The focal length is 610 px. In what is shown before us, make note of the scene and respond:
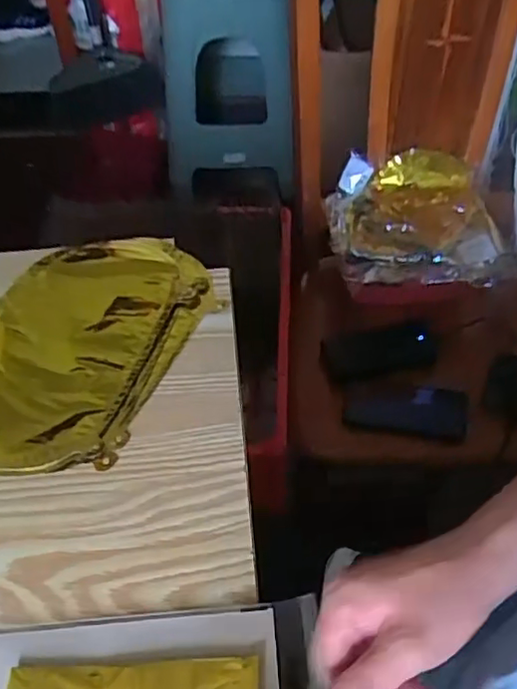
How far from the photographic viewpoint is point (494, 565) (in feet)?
0.910

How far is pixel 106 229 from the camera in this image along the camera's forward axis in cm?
103.4

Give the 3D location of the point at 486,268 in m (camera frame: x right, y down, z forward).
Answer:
(0.321, -0.091, 0.907)

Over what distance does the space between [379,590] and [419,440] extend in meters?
0.563

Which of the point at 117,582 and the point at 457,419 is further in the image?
the point at 457,419

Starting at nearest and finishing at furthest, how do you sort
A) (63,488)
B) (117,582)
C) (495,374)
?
1. (117,582)
2. (63,488)
3. (495,374)

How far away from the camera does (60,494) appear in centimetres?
37.6

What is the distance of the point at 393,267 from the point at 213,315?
482mm

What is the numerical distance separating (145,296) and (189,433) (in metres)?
0.135

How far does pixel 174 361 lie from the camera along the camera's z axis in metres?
0.447

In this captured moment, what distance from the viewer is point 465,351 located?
2.982ft

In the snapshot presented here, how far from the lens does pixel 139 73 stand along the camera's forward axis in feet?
7.005

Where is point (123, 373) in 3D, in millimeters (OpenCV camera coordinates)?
(-96, 27, 442)

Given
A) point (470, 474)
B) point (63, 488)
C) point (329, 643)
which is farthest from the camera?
point (470, 474)

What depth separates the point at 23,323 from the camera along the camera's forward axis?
1.553 feet

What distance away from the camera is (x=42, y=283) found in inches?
19.83

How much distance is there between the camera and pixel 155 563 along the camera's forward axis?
1.105ft

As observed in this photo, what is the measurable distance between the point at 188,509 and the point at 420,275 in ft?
2.088

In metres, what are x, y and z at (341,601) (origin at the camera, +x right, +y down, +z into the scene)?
(0.041, 0.128, 0.278)

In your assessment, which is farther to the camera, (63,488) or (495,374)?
(495,374)

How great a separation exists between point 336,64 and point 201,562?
1622 millimetres

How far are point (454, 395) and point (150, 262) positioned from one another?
521 millimetres

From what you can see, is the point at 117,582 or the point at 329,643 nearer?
the point at 329,643
